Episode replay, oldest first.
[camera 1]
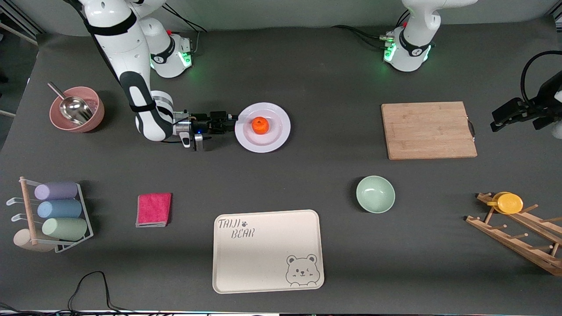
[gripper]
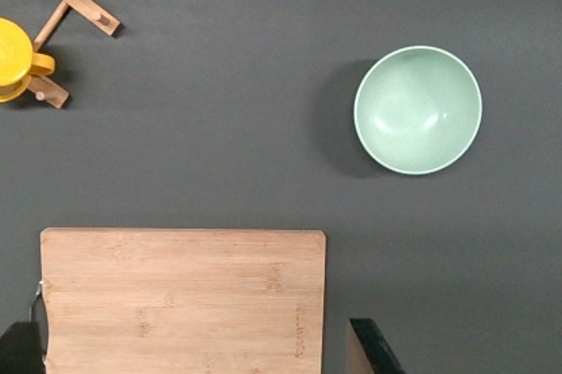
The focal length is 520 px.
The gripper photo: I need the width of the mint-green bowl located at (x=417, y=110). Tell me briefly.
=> 13 cm wide.
